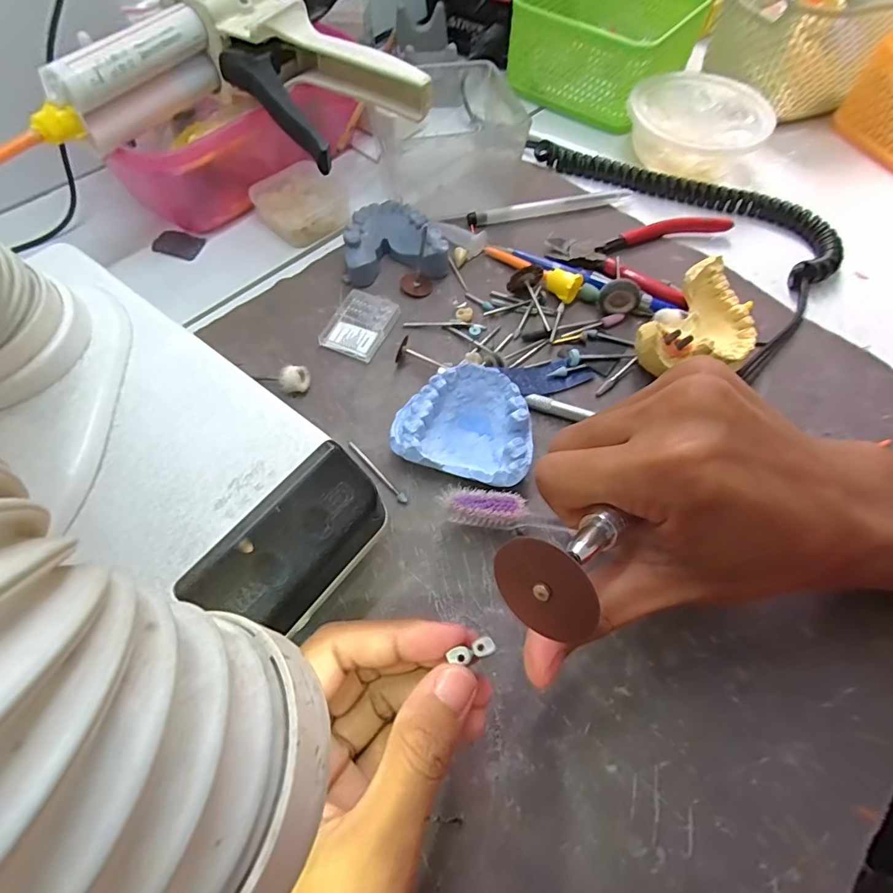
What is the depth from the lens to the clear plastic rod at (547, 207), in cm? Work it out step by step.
Edge pixels: (446, 222), (630, 193)
Real size across the view ≈ 13.5 cm
Size in the image = sqrt((630 - 446)^2 + (222 - 193)^2) = 186 px
Focal length ≈ 480 px
Distance = focal length * real size / size in the image = 480 * 13.5 / 186 = 34.8 cm
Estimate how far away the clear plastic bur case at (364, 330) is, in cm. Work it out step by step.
Edge pixels: (378, 295), (341, 354)
Real size across the view ≈ 4.3 cm
Size in the image = sqrt((378 - 341)^2 + (354 - 295)^2) = 70 px
Distance = focal length * real size / size in the image = 480 * 4.3 / 70 = 29.5 cm
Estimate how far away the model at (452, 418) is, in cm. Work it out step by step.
Edge pixels: (388, 433), (533, 433)
Real size across the view ≈ 7.4 cm
Size in the image = 533 - 388 = 145 px
Distance = focal length * real size / size in the image = 480 * 7.4 / 145 = 24.5 cm
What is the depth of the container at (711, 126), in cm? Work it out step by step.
Edge pixels: (631, 124), (776, 124)
Real size across the view ≈ 11.4 cm
Size in the image = 776 - 631 = 145 px
Distance = focal length * real size / size in the image = 480 * 11.4 / 145 = 37.7 cm
